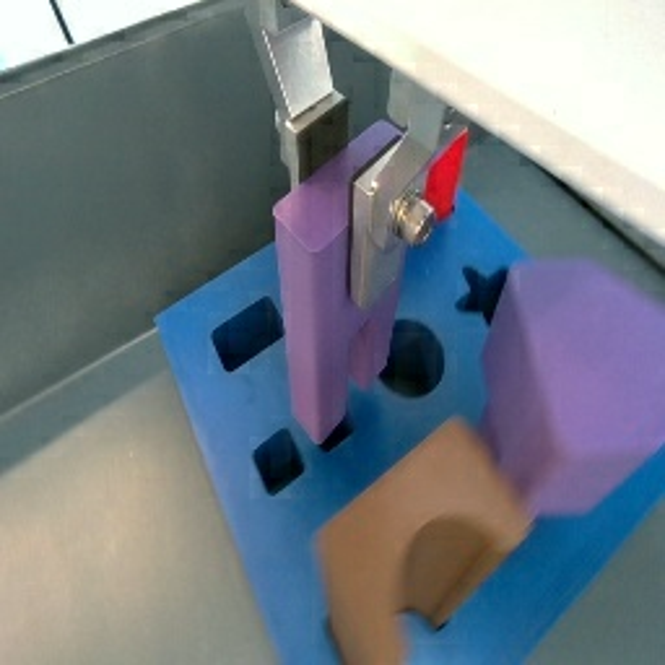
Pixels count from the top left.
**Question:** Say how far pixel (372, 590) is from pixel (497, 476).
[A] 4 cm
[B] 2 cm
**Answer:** [A]

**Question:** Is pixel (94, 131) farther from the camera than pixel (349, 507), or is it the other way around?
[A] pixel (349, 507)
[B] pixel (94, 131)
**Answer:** [B]

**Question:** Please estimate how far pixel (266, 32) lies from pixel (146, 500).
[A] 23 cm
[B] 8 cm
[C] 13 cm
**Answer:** [A]

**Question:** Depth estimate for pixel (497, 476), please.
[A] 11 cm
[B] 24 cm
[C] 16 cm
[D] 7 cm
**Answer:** [A]

